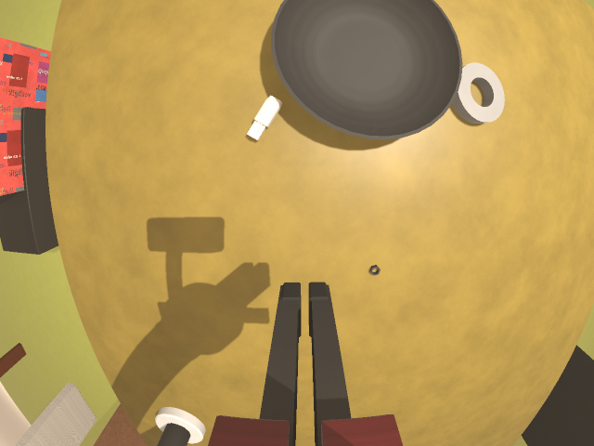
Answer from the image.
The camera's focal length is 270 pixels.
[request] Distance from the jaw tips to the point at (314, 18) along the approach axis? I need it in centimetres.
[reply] 12.0cm
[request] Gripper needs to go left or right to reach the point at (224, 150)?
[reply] left
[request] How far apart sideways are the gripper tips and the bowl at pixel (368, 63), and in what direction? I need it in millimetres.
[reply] right: 62mm
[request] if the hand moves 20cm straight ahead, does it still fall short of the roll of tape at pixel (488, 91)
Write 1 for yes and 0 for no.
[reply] 0
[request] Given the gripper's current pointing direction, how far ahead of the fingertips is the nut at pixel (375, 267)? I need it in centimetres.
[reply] 12.4cm
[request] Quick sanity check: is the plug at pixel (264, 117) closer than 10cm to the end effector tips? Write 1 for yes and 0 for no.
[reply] 0
